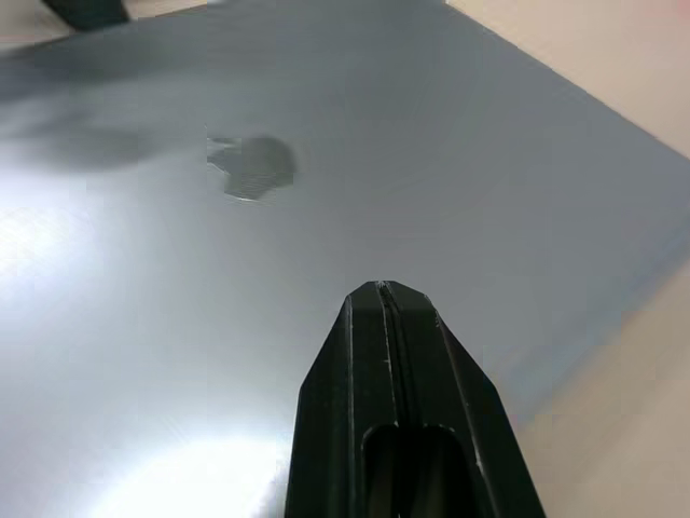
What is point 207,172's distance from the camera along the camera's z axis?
5.83 inches

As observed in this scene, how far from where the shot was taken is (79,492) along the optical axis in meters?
0.092

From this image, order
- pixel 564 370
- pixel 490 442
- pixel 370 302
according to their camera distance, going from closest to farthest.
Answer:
pixel 490 442 → pixel 370 302 → pixel 564 370

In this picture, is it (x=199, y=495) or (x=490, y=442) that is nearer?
(x=490, y=442)

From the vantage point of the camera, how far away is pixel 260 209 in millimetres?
133

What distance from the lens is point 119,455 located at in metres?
0.096

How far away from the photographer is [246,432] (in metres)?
0.100

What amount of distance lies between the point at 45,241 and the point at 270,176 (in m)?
0.071

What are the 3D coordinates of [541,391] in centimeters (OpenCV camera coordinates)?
(5.2, 3.5, 11.2)

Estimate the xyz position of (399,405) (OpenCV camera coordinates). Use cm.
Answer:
(0.8, 2.1, 6.0)

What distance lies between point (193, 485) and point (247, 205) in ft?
0.259

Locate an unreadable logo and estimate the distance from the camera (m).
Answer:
(250, 168), 0.151 m

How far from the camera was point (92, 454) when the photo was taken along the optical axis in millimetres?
96

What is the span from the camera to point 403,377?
0.212 feet

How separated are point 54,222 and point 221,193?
5.1 centimetres

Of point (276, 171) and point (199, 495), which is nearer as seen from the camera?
point (199, 495)

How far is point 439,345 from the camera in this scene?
7.0cm
